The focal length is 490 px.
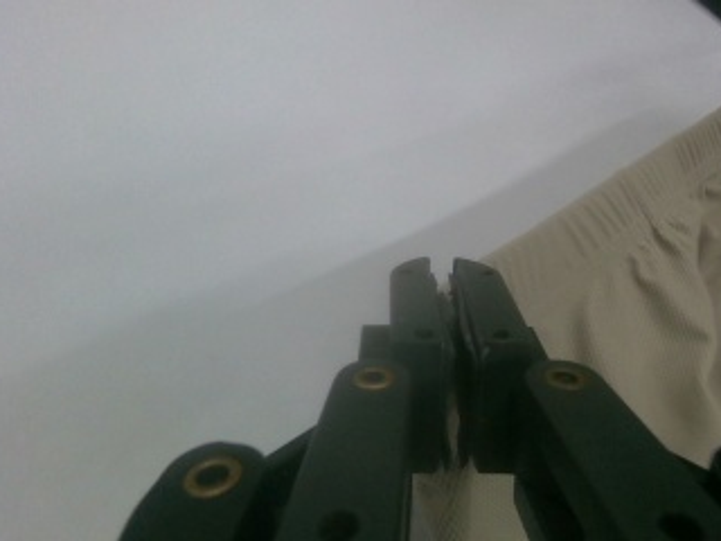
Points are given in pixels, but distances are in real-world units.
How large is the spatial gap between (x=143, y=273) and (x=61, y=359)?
34mm

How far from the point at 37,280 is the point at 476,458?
14.1cm

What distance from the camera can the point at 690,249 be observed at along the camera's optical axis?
0.219 meters

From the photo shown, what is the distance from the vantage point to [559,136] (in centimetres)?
26.8

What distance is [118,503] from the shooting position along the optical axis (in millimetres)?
128

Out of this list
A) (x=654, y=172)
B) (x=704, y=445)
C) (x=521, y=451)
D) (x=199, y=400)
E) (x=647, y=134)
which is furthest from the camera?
(x=647, y=134)

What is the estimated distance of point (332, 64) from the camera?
0.250 meters

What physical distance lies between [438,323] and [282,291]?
9.3 cm

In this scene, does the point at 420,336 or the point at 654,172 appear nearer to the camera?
the point at 420,336

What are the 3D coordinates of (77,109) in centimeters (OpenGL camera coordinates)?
(-10.8, 6.2, -19.4)

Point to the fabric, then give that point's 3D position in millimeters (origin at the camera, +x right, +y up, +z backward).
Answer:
[706, 294], at (159, -11, -213)

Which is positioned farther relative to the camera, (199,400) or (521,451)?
(199,400)

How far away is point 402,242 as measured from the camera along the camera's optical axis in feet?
0.648

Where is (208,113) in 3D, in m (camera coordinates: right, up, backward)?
(-0.063, 0.066, -0.210)

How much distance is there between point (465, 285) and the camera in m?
0.102

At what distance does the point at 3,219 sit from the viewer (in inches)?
6.39

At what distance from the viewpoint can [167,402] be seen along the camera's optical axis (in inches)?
5.66

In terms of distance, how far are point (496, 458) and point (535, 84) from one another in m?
0.271
